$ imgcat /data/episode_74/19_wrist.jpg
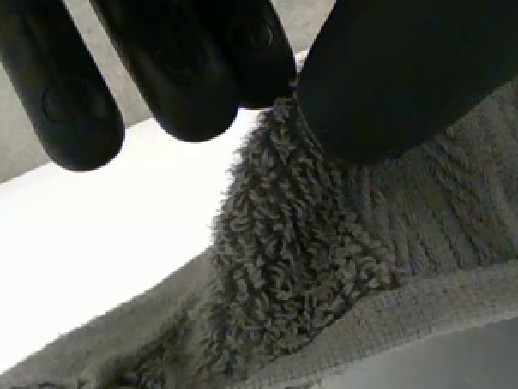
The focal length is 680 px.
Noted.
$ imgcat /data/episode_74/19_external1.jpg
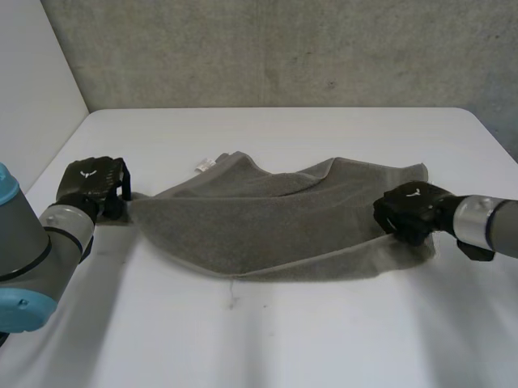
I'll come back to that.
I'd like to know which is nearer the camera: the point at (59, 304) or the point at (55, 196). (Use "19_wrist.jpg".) The point at (59, 304)
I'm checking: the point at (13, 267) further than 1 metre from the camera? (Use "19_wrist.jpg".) Nope
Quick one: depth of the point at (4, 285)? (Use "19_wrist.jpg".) About 0.426 metres
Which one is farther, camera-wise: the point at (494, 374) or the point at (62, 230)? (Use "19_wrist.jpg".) The point at (62, 230)
